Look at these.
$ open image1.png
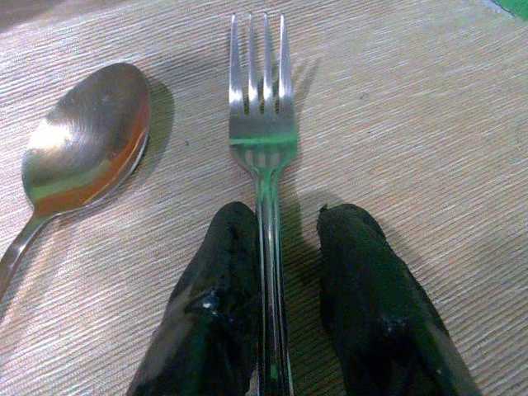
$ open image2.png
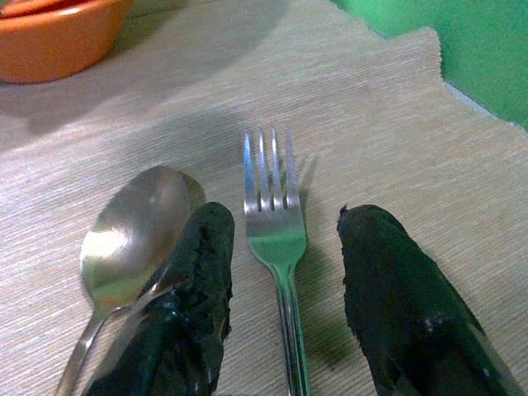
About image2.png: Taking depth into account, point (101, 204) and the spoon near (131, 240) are 1 inch apart.
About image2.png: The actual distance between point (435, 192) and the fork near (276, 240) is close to 3 inches.
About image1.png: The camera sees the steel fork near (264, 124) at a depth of 5 inches.
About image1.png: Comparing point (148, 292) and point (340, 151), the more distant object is point (340, 151).
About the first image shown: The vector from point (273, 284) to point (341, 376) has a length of 1 inch.
